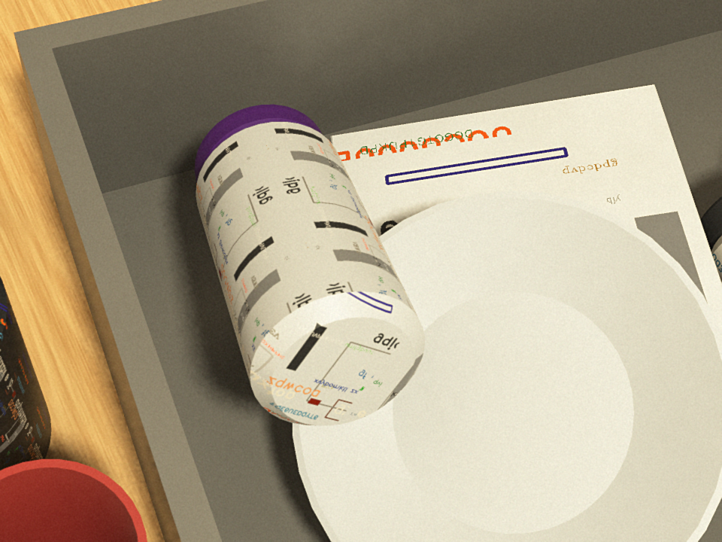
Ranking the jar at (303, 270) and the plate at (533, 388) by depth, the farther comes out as the plate.
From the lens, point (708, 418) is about 16.2in away.
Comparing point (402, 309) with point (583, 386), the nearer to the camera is point (402, 309).
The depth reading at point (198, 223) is 22.1in.
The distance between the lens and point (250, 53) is 20.2in.
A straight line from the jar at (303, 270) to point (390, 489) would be 4.7in long.
